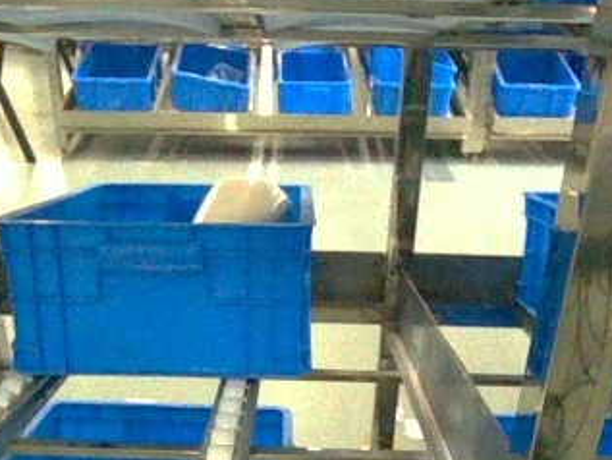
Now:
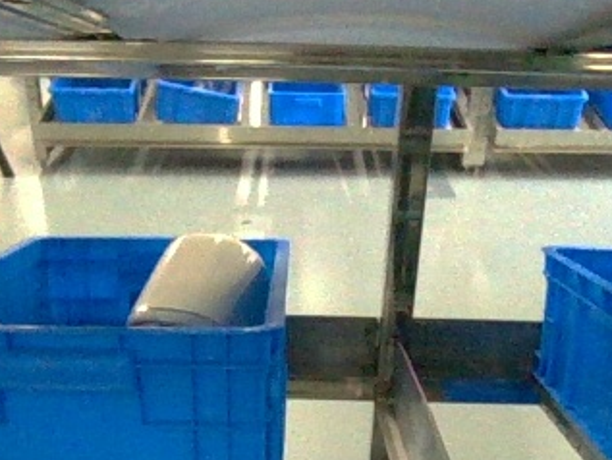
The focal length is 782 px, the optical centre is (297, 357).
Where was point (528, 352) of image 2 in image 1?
[510, 282]
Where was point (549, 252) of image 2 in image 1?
[528, 195]
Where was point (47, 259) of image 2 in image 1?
[106, 203]
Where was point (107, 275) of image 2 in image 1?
[159, 213]
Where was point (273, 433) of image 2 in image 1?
[305, 314]
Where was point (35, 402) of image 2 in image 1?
[126, 283]
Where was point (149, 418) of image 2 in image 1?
[213, 295]
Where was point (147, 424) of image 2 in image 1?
[211, 300]
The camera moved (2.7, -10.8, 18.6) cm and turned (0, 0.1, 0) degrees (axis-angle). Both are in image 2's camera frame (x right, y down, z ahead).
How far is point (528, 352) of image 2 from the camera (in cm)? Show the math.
In image 1: (510, 282)
Lens distortion: small
Corrected for the turn = (510, 282) rotated by (0, -0.1, 0) degrees = (509, 282)
Parallax in y = 282 − 352 = -70 px
Pixels from centre = 282 − 357 = -75 px
Depth = (focal length × move down − pixels from centre × move ahead) ÷ parallax = (782 × (-10.8) − (-75) × 18.6) ÷ (-70) = (-8445.6 − (-1395)) ÷ (-70) = -7050.6 ÷ (-70) = 100.7 cm
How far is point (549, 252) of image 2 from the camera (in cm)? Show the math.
In image 1: (528, 195)
Lens distortion: small
Corrected for the turn = (528, 195) rotated by (0, -0.1, 0) degrees = (527, 195)
Parallax in y = 195 − 252 = -57 px
Pixels from centre = 195 − 357 = -162 px
Depth = (focal length × move down − pixels from centre × move ahead) ÷ parallax = (782 × (-10.8) − (-162) × 18.6) ÷ (-57) = (-8445.6 − (-3013.2)) ÷ (-57) = -5432.4 ÷ (-57) = 95.3 cm
